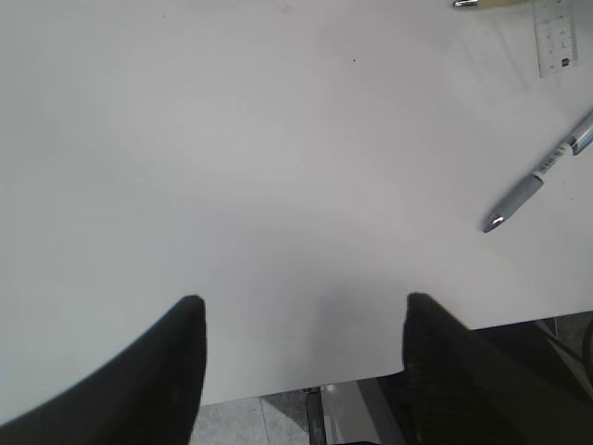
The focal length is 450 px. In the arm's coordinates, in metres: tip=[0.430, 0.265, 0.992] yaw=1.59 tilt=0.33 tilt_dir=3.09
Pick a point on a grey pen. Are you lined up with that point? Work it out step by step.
Grey pen: at (575, 143)
Where the gripper would land: (292, 238)
Error right in the image ≈ 0.211 m
Error up in the image ≈ 0.075 m
Image right, in the arm's axes = (cos(yaw), sin(yaw)) = (cos(1.59), sin(1.59)) = (-0.019, 1.000)
Image up, in the arm's axes = (-sin(yaw), cos(yaw)) = (-1.000, -0.019)
Move = error right * image right + error up * image up = 0.211 * (-0.019, 1.000) + 0.075 * (-1.000, -0.019) = (-0.079, 0.210) m
New position = tip + move = (0.430, 0.265) + (-0.079, 0.210) = (0.351, 0.475) m
Distance to move = sqrt((-0.079)^2 + 0.210^2) = 0.224 m
Lined up (within 0.02 m)? 0.224 >= 0.02, so no
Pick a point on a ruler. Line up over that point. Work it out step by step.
Ruler: at (561, 22)
Where the gripper would land: (292, 238)
Error right in the image ≈ 0.201 m
Error up in the image ≈ 0.166 m
Image right, in the arm's axes = (cos(yaw), sin(yaw)) = (cos(1.59), sin(1.59)) = (-0.019, 1.000)
Image up, in the arm's axes = (-sin(yaw), cos(yaw)) = (-1.000, -0.019)
Move = error right * image right + error up * image up = 0.201 * (-0.019, 1.000) + 0.166 * (-1.000, -0.019) = (-0.170, 0.198) m
New position = tip + move = (0.430, 0.265) + (-0.170, 0.198) = (0.260, 0.463) m
Distance to move = sqrt((-0.170)^2 + 0.198^2) = 0.261 m
Lined up already (within 0.02 m)? 0.261 >= 0.02, so no
